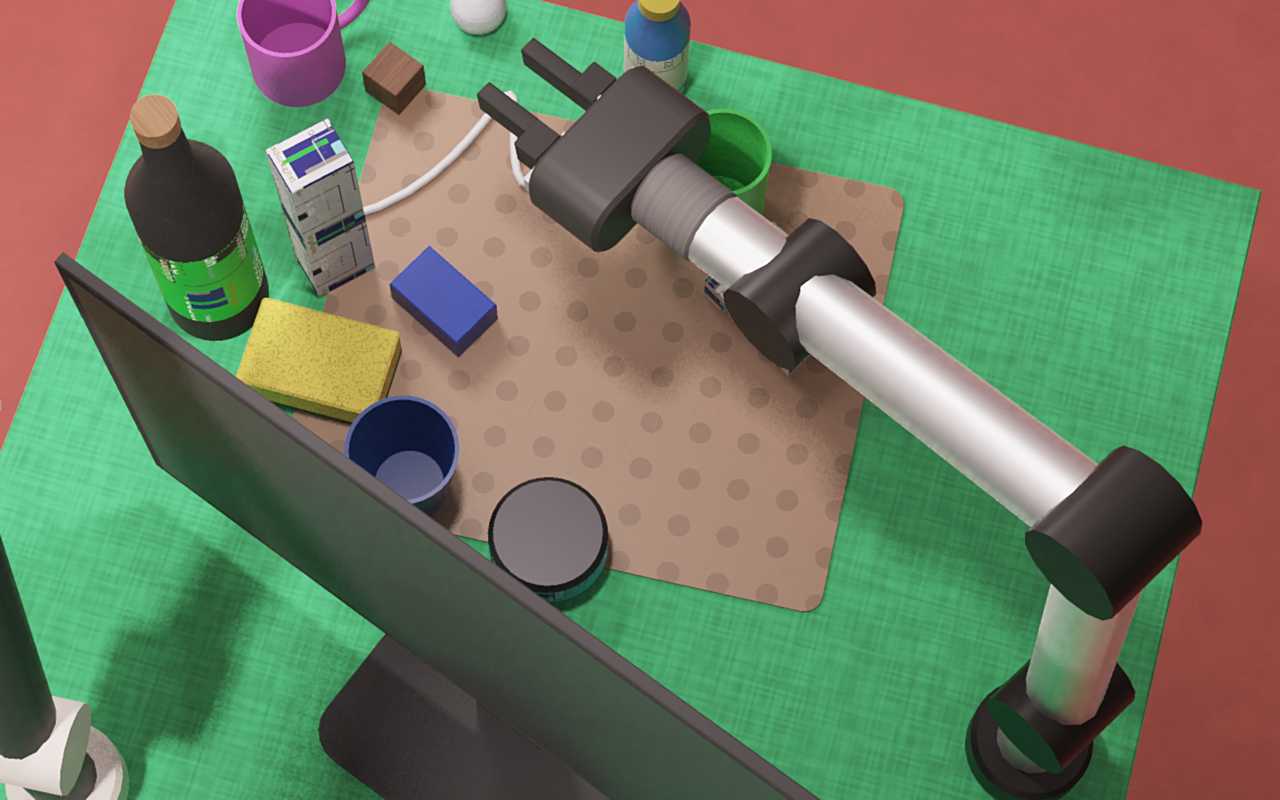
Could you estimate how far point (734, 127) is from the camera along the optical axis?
1886mm

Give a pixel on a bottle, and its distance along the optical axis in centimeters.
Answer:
[193, 226], 174.1 centimeters

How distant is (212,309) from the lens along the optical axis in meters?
1.866

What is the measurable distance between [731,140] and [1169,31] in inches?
46.27

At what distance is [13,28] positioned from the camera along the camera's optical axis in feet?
9.548

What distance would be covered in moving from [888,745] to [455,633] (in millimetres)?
380

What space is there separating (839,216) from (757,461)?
204 millimetres

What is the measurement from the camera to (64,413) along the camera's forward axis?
1903 millimetres

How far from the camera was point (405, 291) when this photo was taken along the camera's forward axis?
6.250 ft

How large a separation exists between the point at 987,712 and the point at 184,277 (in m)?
0.630

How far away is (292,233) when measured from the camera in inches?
73.93

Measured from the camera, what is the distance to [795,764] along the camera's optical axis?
1.826m

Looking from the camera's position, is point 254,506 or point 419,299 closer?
point 254,506

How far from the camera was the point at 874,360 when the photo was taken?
5.033ft

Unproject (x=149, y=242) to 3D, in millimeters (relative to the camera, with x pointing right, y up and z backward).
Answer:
(-331, 106, -1767)

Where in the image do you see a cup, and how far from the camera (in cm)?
(406, 448), 188.8 cm

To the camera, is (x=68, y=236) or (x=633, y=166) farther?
(x=68, y=236)

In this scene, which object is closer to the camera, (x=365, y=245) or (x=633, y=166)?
(x=633, y=166)

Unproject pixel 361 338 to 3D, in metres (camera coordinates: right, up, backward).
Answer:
(-0.201, 0.044, -1.887)
